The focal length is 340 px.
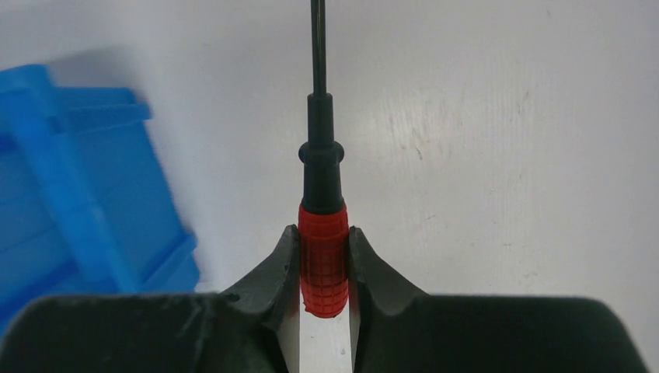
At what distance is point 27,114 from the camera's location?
0.313m

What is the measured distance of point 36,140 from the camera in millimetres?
327

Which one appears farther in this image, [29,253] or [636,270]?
[636,270]

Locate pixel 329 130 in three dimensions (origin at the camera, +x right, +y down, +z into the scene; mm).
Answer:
(0, -20, 115)

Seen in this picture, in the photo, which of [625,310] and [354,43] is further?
[625,310]

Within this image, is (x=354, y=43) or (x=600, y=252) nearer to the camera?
(x=354, y=43)

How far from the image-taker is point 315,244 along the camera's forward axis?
12.5 centimetres

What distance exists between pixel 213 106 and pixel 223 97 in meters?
0.013

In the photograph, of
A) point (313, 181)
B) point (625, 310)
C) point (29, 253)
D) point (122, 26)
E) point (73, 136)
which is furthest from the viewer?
point (625, 310)

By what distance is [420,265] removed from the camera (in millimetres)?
362

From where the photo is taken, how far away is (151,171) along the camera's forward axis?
311 mm

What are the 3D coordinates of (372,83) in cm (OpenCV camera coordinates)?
(3.9, -9.7, 30.6)

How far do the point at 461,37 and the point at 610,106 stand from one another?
0.158 m

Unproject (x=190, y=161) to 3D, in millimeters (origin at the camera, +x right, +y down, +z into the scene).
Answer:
(-137, -28, 330)

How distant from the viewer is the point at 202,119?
31.9 cm

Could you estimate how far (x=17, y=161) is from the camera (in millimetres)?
325

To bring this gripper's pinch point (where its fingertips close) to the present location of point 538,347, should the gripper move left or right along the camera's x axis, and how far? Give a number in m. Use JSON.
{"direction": "right", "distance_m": 0.021}

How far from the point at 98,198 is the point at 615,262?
0.494 metres

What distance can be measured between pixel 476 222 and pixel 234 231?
253 mm

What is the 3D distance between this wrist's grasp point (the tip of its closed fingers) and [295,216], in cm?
20.1

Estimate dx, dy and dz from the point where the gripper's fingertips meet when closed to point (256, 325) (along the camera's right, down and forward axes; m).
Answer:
(-0.009, 0.001, -0.104)

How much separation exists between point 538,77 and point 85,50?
1.351 ft

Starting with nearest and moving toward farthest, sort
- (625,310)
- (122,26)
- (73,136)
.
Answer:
(73,136)
(122,26)
(625,310)

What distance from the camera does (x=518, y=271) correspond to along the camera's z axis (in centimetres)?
36.5

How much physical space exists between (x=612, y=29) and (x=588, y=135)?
0.093 m

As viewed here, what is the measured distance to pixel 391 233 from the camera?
1.152 ft

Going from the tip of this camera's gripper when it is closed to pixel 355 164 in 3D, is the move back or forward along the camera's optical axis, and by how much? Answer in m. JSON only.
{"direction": "forward", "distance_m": 0.180}
